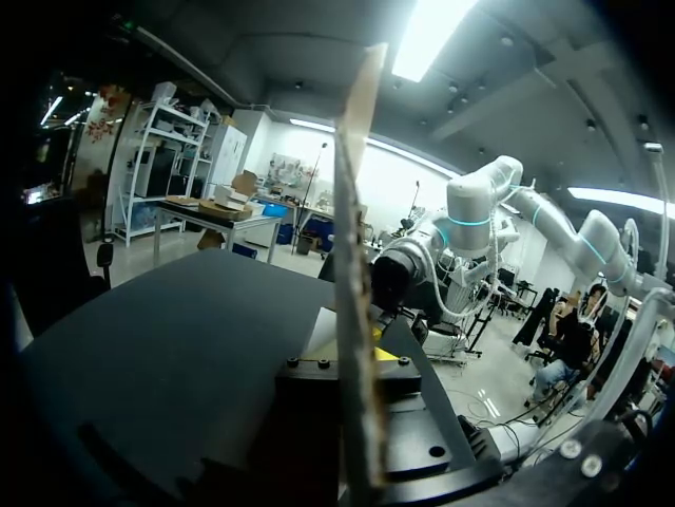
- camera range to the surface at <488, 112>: 1.98 meters
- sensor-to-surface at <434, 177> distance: 4.70 meters
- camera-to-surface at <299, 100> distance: 3.62 meters
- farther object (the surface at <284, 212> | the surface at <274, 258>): the surface at <274, 258>
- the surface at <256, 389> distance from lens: 0.25 meters
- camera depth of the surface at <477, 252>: 0.45 meters
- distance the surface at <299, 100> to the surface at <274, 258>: 3.29 meters
